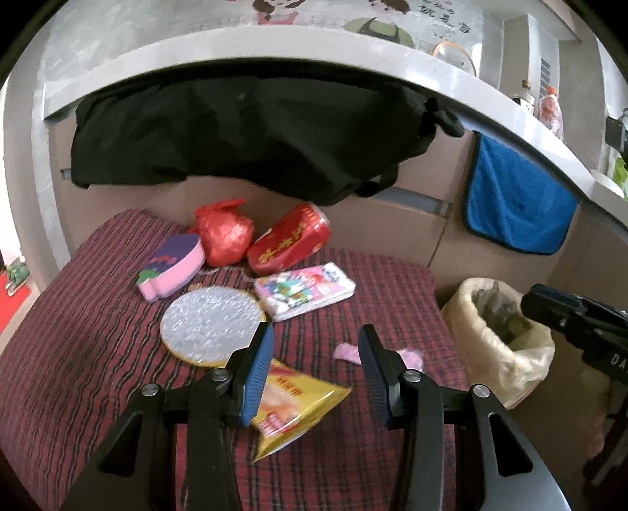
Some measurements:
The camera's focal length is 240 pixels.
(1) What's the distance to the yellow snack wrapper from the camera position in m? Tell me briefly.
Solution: 0.135 metres from the camera.
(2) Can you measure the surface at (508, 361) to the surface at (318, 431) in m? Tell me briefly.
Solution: About 0.269 metres, straight-line.
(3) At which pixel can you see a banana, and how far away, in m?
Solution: I'd need a view that shows the banana, and this one doesn't.
